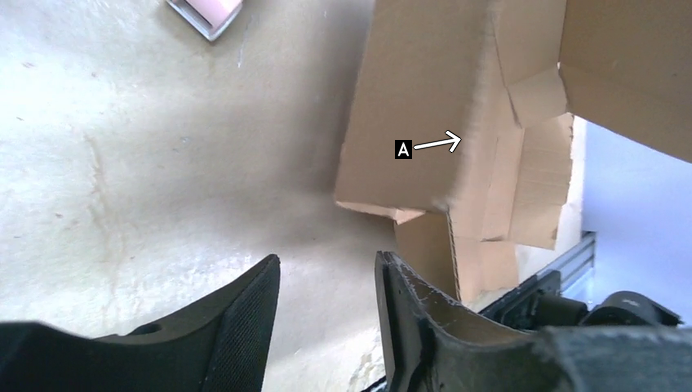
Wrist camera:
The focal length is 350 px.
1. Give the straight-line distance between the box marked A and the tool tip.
76 millimeters
